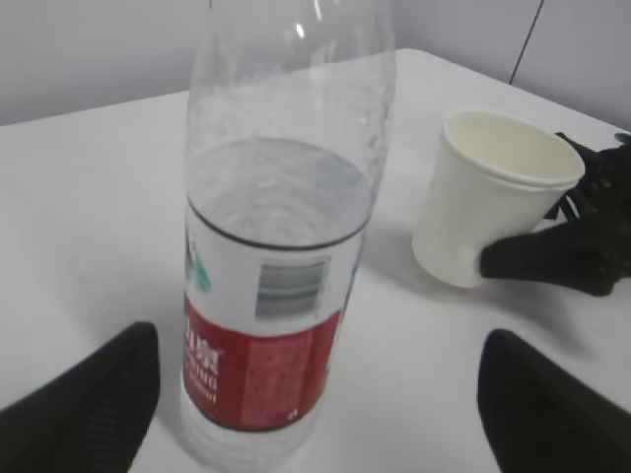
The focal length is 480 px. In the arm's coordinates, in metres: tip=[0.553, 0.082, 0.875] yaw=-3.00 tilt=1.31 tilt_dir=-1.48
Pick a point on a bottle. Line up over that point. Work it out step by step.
Bottle: at (274, 207)
Going straight down, the gripper lands: below the picture
Error right in the picture ≈ -0.018 m
Error up in the picture ≈ 0.041 m
Picture right, in the arm's axes = (cos(yaw), sin(yaw)) = (cos(-3.00), sin(-3.00)) = (-0.990, -0.141)
Picture up, in the arm's axes = (-sin(yaw), cos(yaw)) = (0.141, -0.990)
Move = error right * picture right + error up * picture up = -0.018 * (-0.990, -0.141) + 0.041 * (0.141, -0.990) = (0.024, -0.038) m
Target = tip + move = (0.553, 0.082) + (0.024, -0.038) = (0.577, 0.044) m
Distance to move = sqrt(0.024^2 + (-0.038)^2) = 0.045 m
Lined up to begin with (within 0.02 m)? 0.045 >= 0.02, so no
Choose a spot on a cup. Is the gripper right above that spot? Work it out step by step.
Cup: at (503, 171)
Going straight down, the gripper lands: below the picture
Error right in the picture ≈ 0.105 m
Error up in the picture ≈ 0.158 m
Picture right, in the arm's axes = (cos(yaw), sin(yaw)) = (cos(-3.00), sin(-3.00)) = (-0.990, -0.141)
Picture up, in the arm's axes = (-sin(yaw), cos(yaw)) = (0.141, -0.990)
Move = error right * picture right + error up * picture up = 0.105 * (-0.990, -0.141) + 0.158 * (0.141, -0.990) = (-0.082, -0.171) m
Target = tip + move = (0.553, 0.082) + (-0.082, -0.171) = (0.471, -0.089) m
Distance to move = sqrt((-0.082)^2 + (-0.171)^2) = 0.190 m
Lined up (within 0.02 m)? 0.190 >= 0.02, so no
